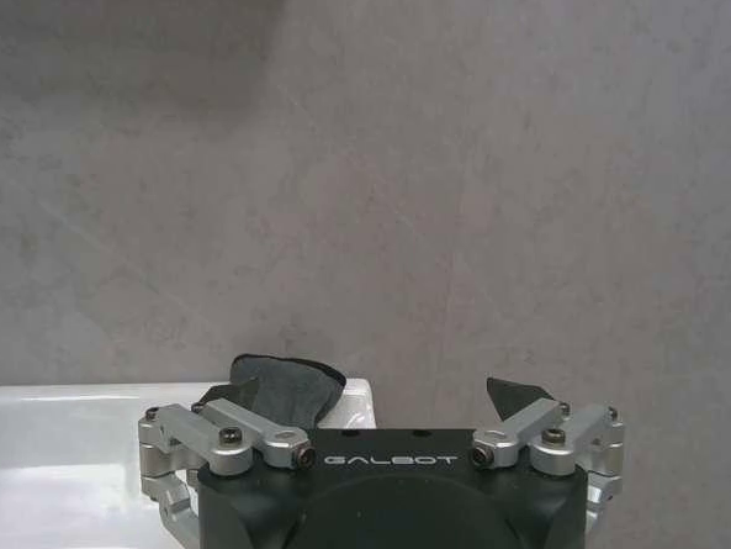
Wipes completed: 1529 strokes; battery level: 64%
1. Guess how far the towel at (290, 383) is from the lens. Answer in cm.
Somewhere near 42.3 centimeters.
2. Quick one: depth of the washbasin at (62, 458)? Answer in cm.
Close to 41.4 centimeters.
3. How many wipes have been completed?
1529 strokes
4. For this image, determine the depth of the surface at (708, 107). Answer in cm.
About 49.7 centimeters.
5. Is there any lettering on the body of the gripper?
Yes, there is.
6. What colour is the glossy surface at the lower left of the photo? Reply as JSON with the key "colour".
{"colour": "white"}
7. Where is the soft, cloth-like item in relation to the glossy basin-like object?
At its edge, near the corner
8. Where along the depth axis is the surface at (56, 280), counting from the camera? Answer in cm.
Its depth is about 40.1 centimeters.
